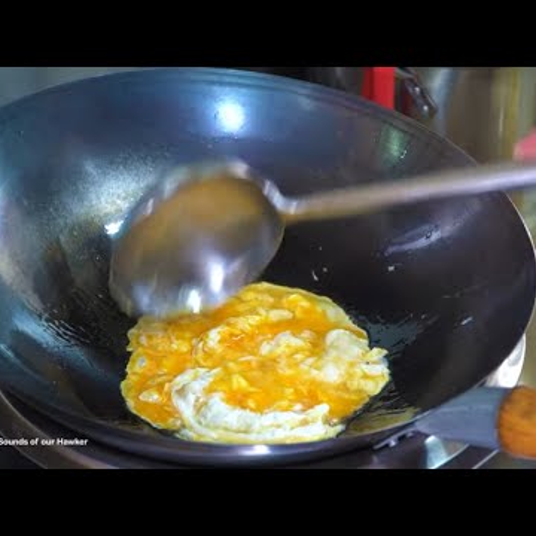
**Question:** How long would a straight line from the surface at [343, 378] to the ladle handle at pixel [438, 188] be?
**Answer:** 12.9cm

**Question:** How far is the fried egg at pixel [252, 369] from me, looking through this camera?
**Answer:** 82.9cm

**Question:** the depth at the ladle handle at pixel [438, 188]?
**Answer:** 83.3cm

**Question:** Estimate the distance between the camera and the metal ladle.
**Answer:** 85.9cm

